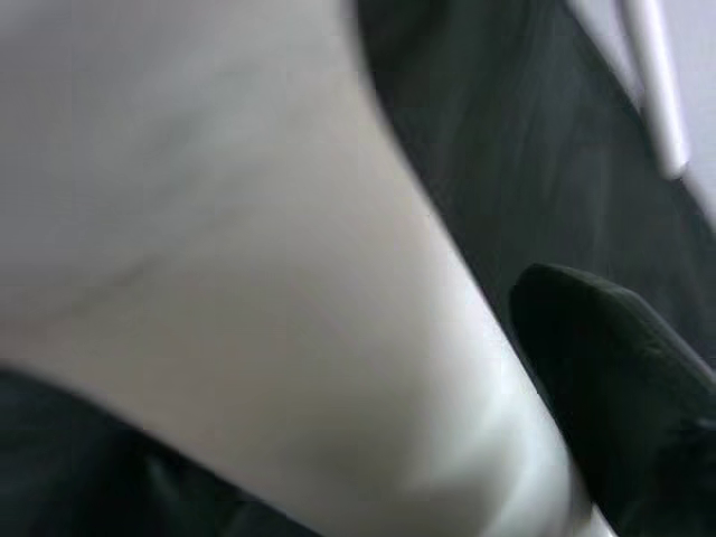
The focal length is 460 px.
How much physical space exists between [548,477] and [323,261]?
4.4 cm

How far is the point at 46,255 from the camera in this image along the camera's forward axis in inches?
2.67

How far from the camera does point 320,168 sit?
2.68 inches

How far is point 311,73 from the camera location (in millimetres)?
67

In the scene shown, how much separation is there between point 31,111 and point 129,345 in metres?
0.037

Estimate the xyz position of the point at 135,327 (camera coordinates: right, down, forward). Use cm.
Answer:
(-3.4, 0.9, 6.9)

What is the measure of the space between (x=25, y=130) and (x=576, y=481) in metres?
0.096

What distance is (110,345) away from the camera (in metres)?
0.069

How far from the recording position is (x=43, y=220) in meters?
0.068

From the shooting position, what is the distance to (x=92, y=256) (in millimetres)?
68

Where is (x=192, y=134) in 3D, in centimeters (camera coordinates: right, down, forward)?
(-2.5, -2.0, 6.8)

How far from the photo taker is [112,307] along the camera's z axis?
2.73 inches

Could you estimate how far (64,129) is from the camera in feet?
0.220

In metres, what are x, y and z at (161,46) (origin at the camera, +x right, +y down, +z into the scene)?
(-0.027, -0.031, 0.062)

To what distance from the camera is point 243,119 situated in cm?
6.8
